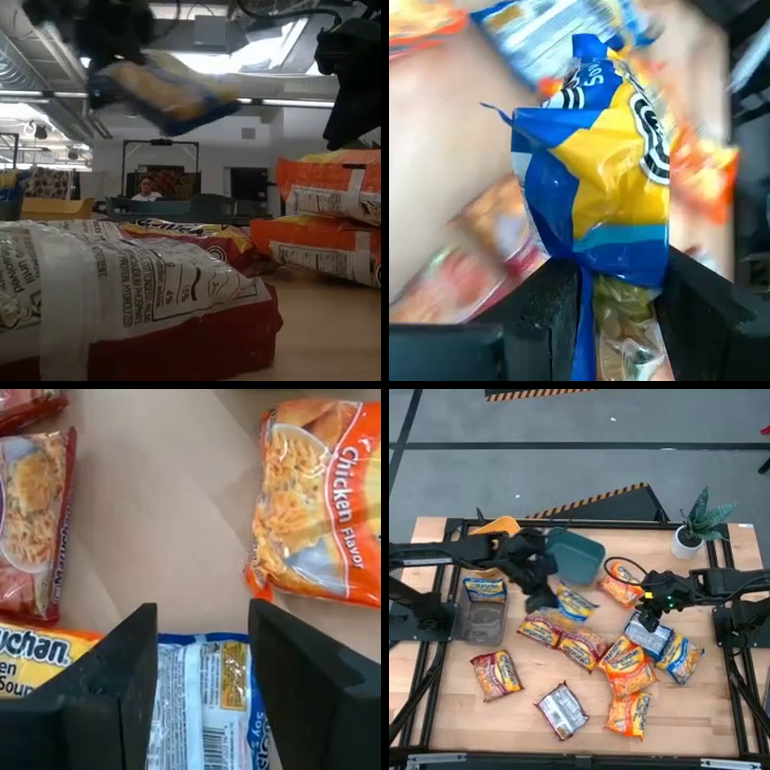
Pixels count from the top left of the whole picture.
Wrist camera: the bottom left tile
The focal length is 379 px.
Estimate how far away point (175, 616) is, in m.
0.245
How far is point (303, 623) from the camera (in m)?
0.087
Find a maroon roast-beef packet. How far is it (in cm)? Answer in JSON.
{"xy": [1, 526], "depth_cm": 24.7}
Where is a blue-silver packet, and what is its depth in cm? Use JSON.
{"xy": [201, 689], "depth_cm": 20.1}
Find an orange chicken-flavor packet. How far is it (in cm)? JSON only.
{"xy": [354, 503], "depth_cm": 20.4}
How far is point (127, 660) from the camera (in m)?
0.071
